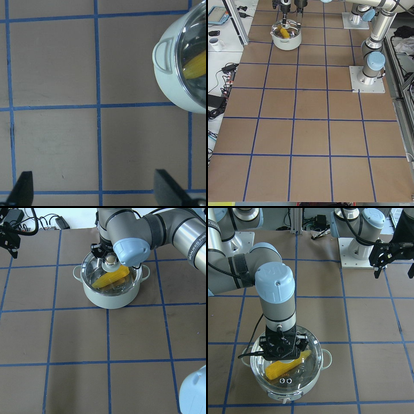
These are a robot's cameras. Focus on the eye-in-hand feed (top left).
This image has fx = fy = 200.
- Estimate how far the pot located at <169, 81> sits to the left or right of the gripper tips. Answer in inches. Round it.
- 7 inches to the right to line up with the pot located at <169, 81>.
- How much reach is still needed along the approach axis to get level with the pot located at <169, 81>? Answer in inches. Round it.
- It's 11 inches.
